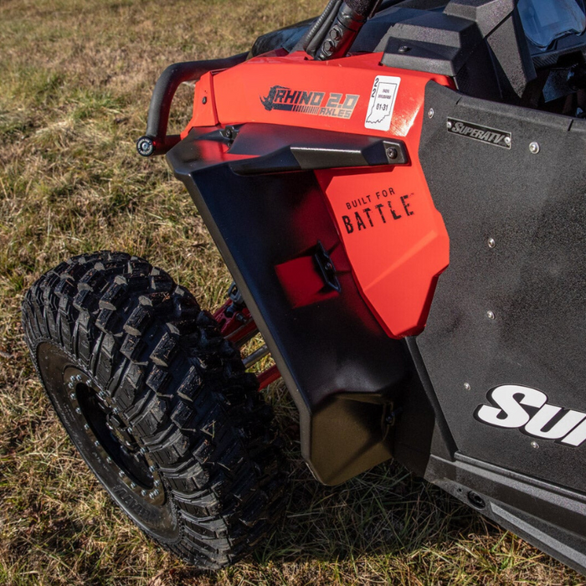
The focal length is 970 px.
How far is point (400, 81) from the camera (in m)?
1.676
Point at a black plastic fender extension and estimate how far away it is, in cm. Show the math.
Location: (332, 317)
Endpoints: (242, 126), (375, 463)
Apparent span = sqrt((375 - 242)^2 + (463 - 126)^2) = 362 px
Real span ≈ 67.9 cm
Depth = focal length * real span / apparent span = 970 * 67.9 / 362 = 181.9 cm
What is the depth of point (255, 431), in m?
1.914
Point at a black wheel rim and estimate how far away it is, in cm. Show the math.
Location: (113, 436)
Endpoints: (66, 369), (160, 503)
Apparent span = sqrt((160 - 66)^2 + (503 - 369)^2) = 164 px
Real span ≈ 38.0 cm
Depth = focal length * real span / apparent span = 970 * 38.0 / 164 = 224.8 cm
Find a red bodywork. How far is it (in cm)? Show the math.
Location: (352, 195)
Endpoints: (275, 54), (433, 293)
Apparent span = sqrt((433 - 275)^2 + (293 - 54)^2) = 287 px
Real span ≈ 53.2 cm
Depth = focal length * real span / apparent span = 970 * 53.2 / 287 = 179.8 cm
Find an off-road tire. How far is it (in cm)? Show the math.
Location: (156, 404)
Endpoints: (63, 264), (249, 550)
Apparent span = sqrt((249 - 63)^2 + (550 - 264)^2) = 341 px
Real span ≈ 67.5 cm
Depth = focal length * real span / apparent span = 970 * 67.5 / 341 = 192.0 cm
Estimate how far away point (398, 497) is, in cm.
234.0
